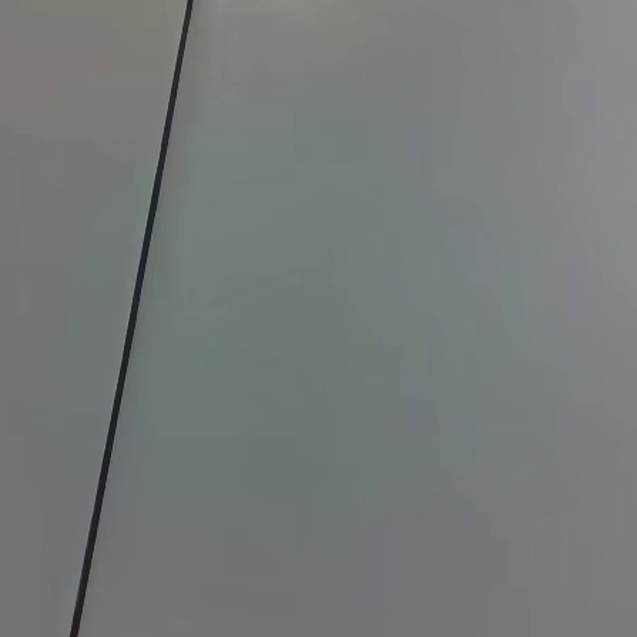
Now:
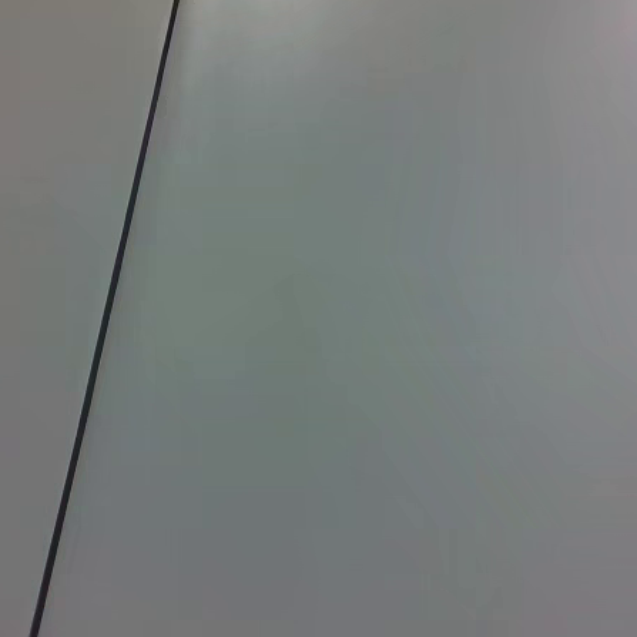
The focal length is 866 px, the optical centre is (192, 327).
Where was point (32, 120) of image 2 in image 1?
[65, 50]
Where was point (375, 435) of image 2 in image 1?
[409, 350]
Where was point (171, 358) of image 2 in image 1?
[209, 281]
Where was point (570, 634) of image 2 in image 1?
[598, 533]
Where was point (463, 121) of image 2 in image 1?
[495, 37]
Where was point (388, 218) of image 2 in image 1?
[420, 138]
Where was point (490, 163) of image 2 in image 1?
[523, 78]
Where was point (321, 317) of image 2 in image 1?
[354, 237]
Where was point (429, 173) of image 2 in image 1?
[461, 90]
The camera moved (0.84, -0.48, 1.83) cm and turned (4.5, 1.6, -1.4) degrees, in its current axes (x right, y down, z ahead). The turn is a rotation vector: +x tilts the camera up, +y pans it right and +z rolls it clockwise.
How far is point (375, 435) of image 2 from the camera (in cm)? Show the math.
Same point in image 1: (409, 350)
Lens distortion: small
Without the rotation = (409, 350) rotated by (-4.5, -1.6, 1.4) degrees = (383, 423)
Parallax in y = 423 - 435 = -12 px
Pixels from centre = 423 - 327 = 96 px
Depth = (focal length · move down - pixels from centre · move ahead) / parallax = (866 · (-0.48) - 96 · 1.83) / (-12) = (-415.68 - 175.68) / (-12) = -591.36 / (-12) = 49.3 cm
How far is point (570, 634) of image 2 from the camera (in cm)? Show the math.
Same point in image 1: (598, 533)
Lens distortion: small
Without the rotation = (598, 533) rotated by (-4.5, -1.6, 1.4) degrees = (572, 613)
Parallax in y = 613 - 634 = -21 px
Pixels from centre = 613 - 327 = 286 px
Depth = (focal length · move down - pixels from centre · move ahead) / parallax = (866 · (-0.48) - 286 · 1.83) / (-21) = (-415.68 - 523.38) / (-21) = -939.06 / (-21) = 44.7 cm
